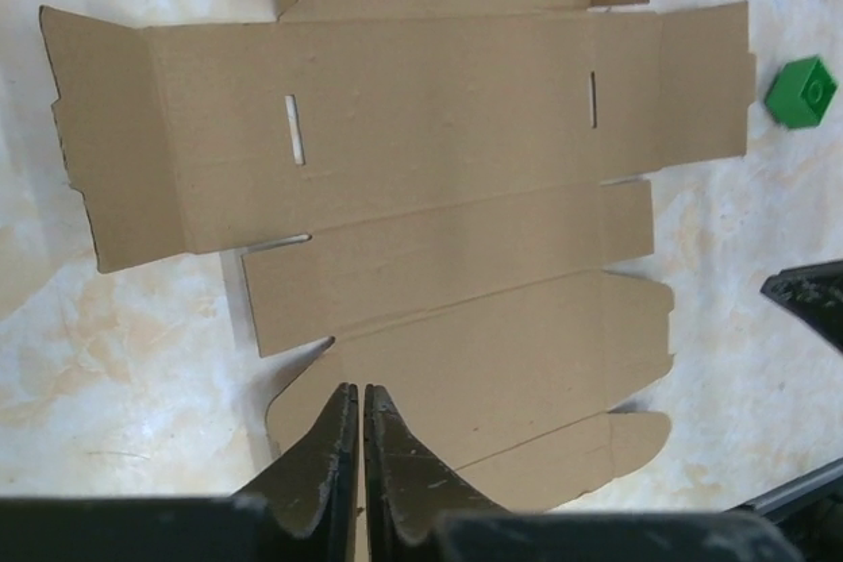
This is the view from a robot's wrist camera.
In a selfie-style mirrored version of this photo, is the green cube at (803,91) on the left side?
Yes.
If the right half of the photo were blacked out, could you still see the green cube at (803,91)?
No.
